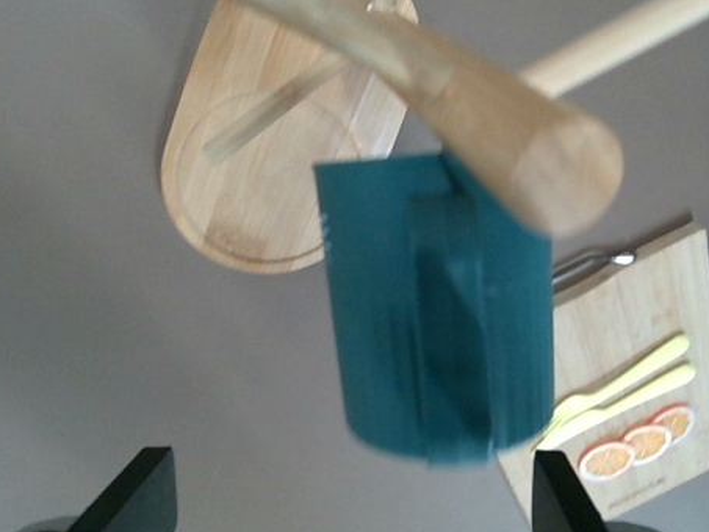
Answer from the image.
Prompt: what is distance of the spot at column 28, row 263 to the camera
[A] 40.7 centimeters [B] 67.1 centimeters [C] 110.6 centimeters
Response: A

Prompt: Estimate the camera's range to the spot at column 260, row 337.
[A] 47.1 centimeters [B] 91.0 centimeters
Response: A

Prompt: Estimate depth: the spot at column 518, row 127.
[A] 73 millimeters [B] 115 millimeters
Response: B

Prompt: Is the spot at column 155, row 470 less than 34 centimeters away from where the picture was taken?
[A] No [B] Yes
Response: B

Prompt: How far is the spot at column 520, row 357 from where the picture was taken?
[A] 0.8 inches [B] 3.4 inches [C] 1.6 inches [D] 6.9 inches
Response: D

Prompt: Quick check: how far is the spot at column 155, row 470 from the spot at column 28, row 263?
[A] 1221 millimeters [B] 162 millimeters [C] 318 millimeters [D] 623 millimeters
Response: C

